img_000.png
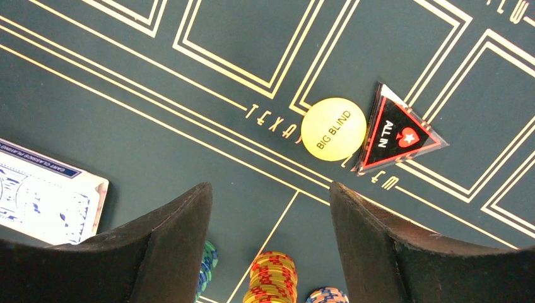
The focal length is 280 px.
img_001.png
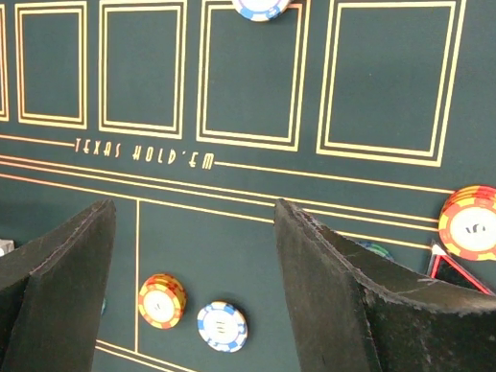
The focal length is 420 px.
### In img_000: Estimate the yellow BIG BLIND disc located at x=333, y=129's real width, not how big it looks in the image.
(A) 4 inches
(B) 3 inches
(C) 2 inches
(C)

